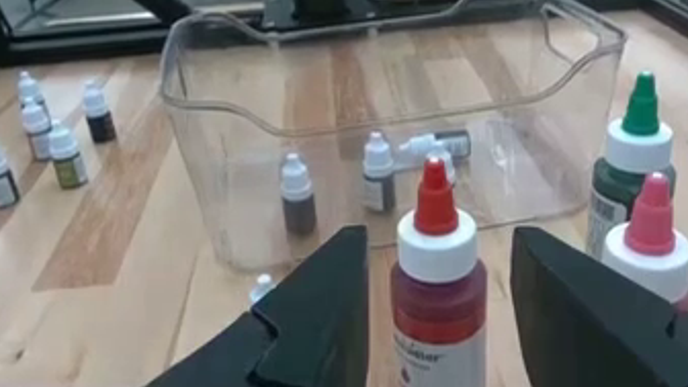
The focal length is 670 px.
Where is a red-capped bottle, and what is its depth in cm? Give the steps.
Location: (441, 277)
Edges: (394, 306), (486, 306)
Size in the image = 486 − 394 = 92 px
Real size ≈ 3.2 cm
Depth = focal length × real size ÷ size in the image = 670 × 3.2 ÷ 92 = 23.3 cm
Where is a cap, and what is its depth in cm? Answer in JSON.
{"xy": [295, 177], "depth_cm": 31.9}
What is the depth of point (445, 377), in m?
0.240
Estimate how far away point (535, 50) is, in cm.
44.6
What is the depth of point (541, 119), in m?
0.353
